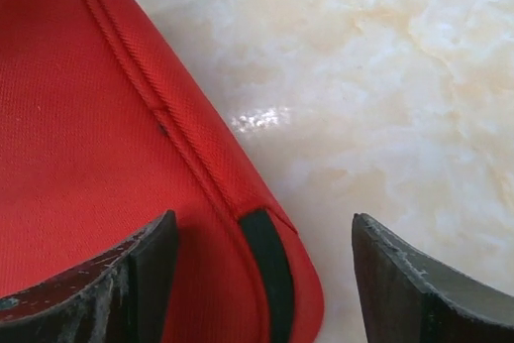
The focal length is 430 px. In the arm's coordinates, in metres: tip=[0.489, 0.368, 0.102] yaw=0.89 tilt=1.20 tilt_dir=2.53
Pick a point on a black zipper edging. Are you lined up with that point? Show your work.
Black zipper edging: pixel (256, 223)
Spot straight below the gripper: (264, 225)
Offset right in the image: about -0.002 m
Offset up in the image: about 0.000 m
Image right, in the arm's axes = (cos(yaw), sin(yaw)) = (cos(0.89), sin(0.89)) = (0.629, 0.777)
Image up, in the arm's axes = (-sin(yaw), cos(yaw)) = (-0.777, 0.629)
Move = offset right * image right + offset up * image up = -0.002 * (0.629, 0.777) + 0.000 * (-0.777, 0.629) = (-0.001, -0.002) m
New position = tip + move = (0.489, 0.368) + (-0.001, -0.002) = (0.488, 0.366) m
Length of the move = sqrt((-0.001)^2 + (-0.002)^2) = 0.002 m
Lined up (within 0.02 m)? 0.002 < 0.02, so yes
